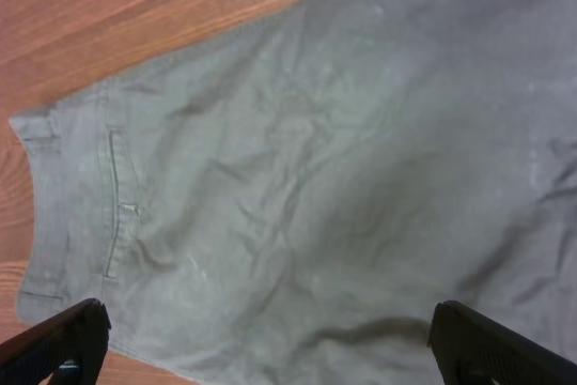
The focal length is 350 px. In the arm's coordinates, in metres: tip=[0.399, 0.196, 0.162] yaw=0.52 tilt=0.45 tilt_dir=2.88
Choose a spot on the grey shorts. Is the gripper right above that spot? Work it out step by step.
Grey shorts: pixel (334, 171)
Where the gripper would land: (345, 214)
Error right in the image ≈ -0.009 m
Error up in the image ≈ 0.031 m
Image right, in the arm's axes = (cos(yaw), sin(yaw)) = (cos(0.52), sin(0.52)) = (0.868, 0.497)
Image up, in the arm's axes = (-sin(yaw), cos(yaw)) = (-0.497, 0.868)
Move = error right · image right + error up · image up = -0.009 · (0.868, 0.497) + 0.031 · (-0.497, 0.868) = (-0.023, 0.022) m
New position = tip + move = (0.399, 0.196) + (-0.023, 0.022) = (0.376, 0.218) m
Distance to move = √((-0.023)² + 0.022²) = 0.032 m
Lined up (within 0.02 m)? 0.032 ≥ 0.02, so no
